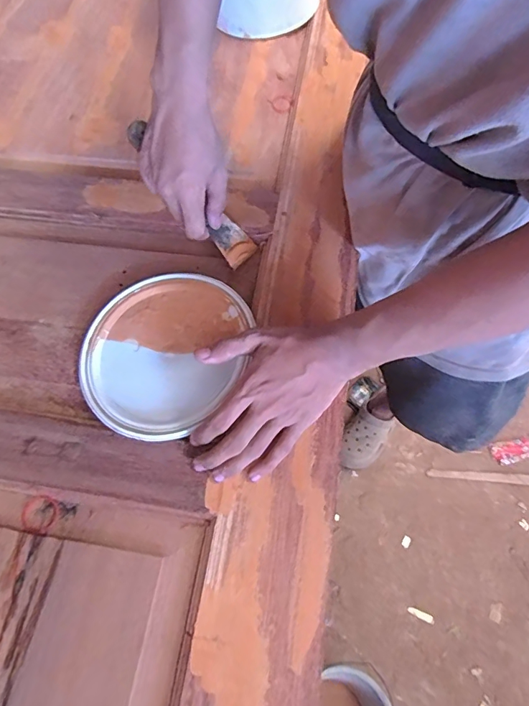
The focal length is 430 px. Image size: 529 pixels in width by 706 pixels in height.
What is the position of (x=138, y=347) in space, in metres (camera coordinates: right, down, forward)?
(-0.131, -0.006, 0.448)

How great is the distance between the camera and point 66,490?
0.40m

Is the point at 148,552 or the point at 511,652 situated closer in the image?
the point at 148,552

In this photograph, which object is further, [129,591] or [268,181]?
[268,181]

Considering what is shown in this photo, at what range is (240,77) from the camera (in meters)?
0.60

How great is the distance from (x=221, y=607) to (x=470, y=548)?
1028 mm

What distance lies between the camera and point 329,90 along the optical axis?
1.845 feet

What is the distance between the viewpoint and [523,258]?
250mm

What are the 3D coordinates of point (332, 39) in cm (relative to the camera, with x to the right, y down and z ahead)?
(10.2, -46.9, 61.3)

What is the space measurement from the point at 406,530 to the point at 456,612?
0.697 ft

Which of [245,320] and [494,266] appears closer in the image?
[494,266]

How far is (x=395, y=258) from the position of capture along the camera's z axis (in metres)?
0.44

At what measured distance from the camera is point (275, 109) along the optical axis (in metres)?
0.58

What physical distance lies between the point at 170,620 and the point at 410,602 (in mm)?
968

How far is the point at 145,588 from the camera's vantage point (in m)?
0.37

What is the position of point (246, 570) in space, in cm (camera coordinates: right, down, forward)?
(-1.5, 17.8, 36.4)

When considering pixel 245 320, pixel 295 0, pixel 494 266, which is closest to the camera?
pixel 494 266

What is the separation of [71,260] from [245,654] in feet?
1.41

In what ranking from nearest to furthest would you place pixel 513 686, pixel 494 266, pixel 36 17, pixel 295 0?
pixel 494 266
pixel 295 0
pixel 36 17
pixel 513 686

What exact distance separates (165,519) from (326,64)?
24.19 inches

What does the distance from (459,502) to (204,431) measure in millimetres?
1059

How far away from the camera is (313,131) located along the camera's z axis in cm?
54.2

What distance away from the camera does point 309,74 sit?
582 millimetres
